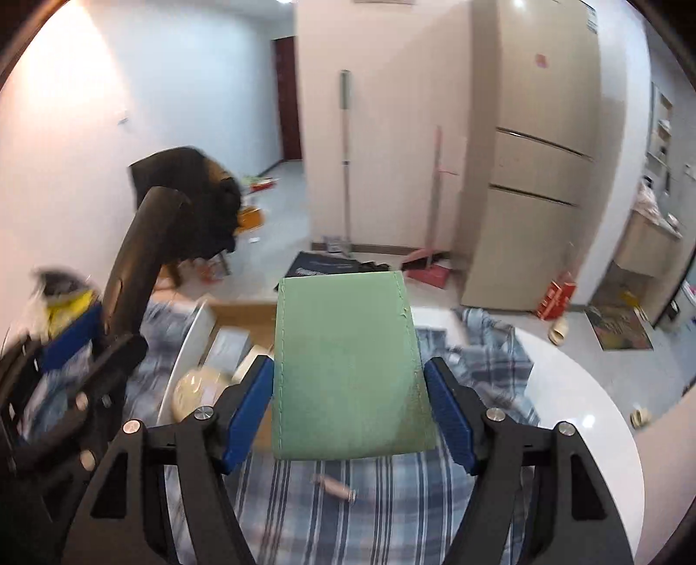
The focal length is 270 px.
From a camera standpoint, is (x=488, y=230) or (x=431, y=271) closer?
(x=488, y=230)

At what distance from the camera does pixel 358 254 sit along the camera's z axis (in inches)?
69.97

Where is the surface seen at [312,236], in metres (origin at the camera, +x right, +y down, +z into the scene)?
(-0.236, -0.311, 1.780)

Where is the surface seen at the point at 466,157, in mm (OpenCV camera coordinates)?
(651, -691, 1256)

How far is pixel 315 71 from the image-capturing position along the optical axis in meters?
1.122

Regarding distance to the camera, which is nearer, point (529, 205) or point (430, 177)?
point (529, 205)

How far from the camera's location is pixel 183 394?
0.733 ft

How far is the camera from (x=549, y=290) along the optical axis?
46.92 inches

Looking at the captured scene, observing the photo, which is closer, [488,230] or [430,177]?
[488,230]

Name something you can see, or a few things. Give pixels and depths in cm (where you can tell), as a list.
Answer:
- open cardboard box (243, 313): 34.5 cm
- flat green case (348, 370): 11.6 cm
- blue striped cloth (370, 514): 17.7 cm
- round white table (579, 392)
- fridge (536, 152): 79.2 cm
- small pinkish tube (335, 485): 20.1 cm

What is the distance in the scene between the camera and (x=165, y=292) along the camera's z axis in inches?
61.06

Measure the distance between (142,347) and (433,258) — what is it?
1611 millimetres

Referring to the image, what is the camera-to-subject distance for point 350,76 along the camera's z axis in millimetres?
1124

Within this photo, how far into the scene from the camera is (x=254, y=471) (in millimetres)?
210

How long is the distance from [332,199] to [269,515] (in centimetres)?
160.2

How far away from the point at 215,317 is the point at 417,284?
133.5cm

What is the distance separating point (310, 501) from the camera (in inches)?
7.43

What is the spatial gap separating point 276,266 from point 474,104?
1.551m
